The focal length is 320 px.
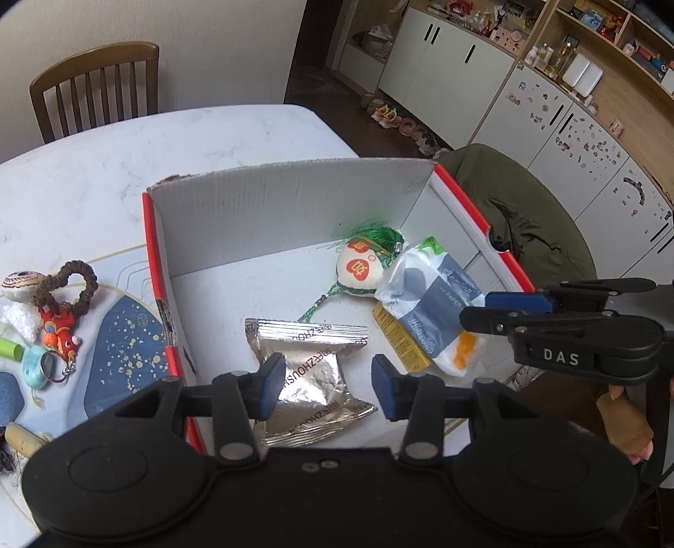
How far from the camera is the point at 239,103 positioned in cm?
111.7

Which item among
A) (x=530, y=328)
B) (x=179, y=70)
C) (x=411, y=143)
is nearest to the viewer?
(x=530, y=328)

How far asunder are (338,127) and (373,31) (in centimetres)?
114.0

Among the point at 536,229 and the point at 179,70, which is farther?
the point at 179,70

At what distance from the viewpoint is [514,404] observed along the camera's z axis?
7.8 centimetres

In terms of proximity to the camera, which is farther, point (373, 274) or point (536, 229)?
point (536, 229)

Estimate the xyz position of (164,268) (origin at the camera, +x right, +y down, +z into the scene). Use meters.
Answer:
(-0.108, -0.012, 0.183)

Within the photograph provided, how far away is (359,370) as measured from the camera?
274 mm

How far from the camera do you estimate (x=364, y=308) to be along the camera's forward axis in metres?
0.312

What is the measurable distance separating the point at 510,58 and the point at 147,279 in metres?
2.042

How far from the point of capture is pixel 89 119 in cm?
71.5

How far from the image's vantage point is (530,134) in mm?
1355

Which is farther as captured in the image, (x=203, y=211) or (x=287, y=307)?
(x=287, y=307)

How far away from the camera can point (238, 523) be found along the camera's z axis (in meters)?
0.040

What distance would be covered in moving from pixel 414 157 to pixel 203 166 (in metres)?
1.967

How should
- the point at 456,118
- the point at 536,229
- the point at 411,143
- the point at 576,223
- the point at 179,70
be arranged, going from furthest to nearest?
the point at 411,143
the point at 456,118
the point at 576,223
the point at 179,70
the point at 536,229

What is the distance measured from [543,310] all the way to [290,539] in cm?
22.4

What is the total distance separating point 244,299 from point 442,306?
175 millimetres

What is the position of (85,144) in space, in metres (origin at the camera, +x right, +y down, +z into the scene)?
(-0.392, -0.228, 0.346)

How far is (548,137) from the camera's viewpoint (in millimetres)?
1268

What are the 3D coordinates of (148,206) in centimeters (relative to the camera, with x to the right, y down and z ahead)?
(-12.6, -5.6, 18.5)

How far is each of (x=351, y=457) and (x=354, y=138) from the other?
2.183 meters

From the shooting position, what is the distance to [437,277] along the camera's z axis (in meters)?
0.230
